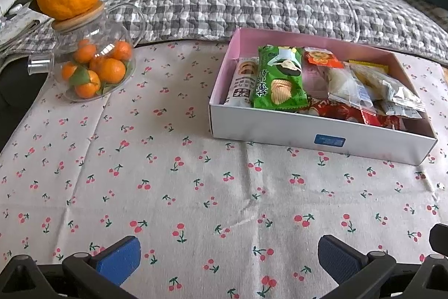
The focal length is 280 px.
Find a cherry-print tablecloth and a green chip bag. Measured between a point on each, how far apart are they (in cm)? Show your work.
Cherry-print tablecloth: at (195, 189), depth ~ 25.9 cm
Green chip bag: at (278, 78), depth ~ 27.2 cm
Gap across the image ~ 14.1 cm
Depth gap = 27.2 - 25.9 = 1.3 cm
Straight-line distance = sqrt(gap across the image**2 + depth gap**2) = sqrt(14.1**2 + 1.3**2) = 14.2 cm
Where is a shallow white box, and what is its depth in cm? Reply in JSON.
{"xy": [320, 139], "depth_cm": 26.4}
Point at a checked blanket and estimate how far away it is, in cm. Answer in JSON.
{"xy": [250, 0], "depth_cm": 39.7}
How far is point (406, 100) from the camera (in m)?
0.248
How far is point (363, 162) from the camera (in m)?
0.267
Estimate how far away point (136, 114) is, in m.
0.332
